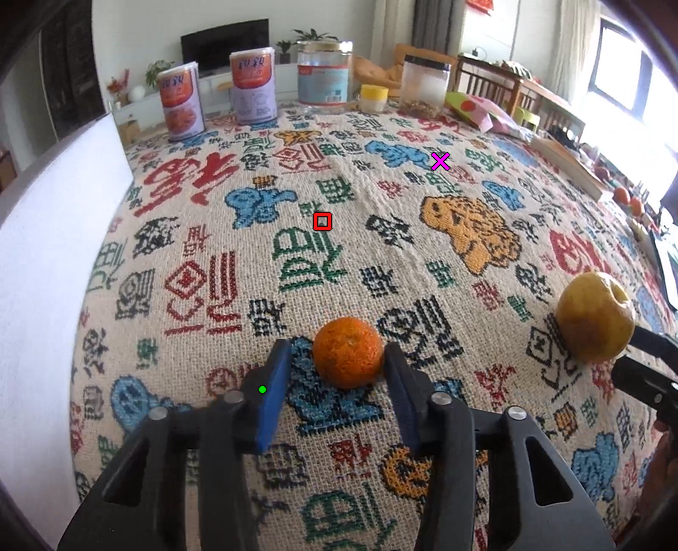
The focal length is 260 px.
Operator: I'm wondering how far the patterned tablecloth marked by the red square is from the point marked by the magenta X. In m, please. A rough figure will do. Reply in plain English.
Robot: It comes to 0.18 m.
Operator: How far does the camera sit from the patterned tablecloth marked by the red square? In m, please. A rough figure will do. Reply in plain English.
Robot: Depth: 0.19 m.
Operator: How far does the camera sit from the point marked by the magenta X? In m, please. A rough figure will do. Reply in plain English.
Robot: Estimated at 0.27 m.
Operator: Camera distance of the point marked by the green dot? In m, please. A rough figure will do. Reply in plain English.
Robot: It's 0.08 m away.
